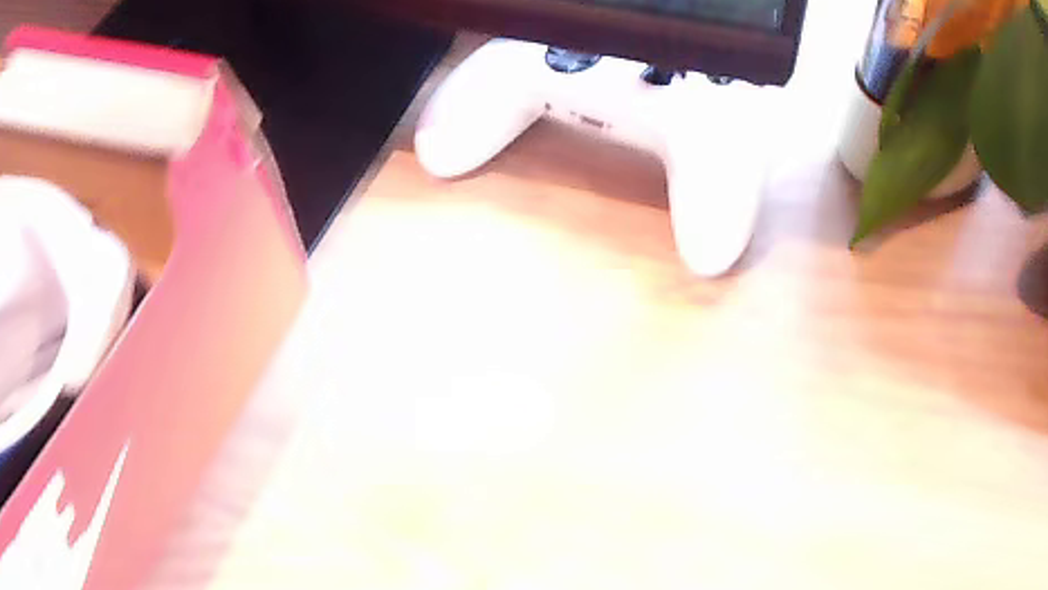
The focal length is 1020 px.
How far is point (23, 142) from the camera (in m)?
0.405
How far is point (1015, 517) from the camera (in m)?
0.354
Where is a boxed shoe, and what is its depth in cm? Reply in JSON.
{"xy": [106, 146], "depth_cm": 38.8}
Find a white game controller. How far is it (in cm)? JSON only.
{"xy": [703, 124], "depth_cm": 40.9}
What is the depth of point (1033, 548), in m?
0.347
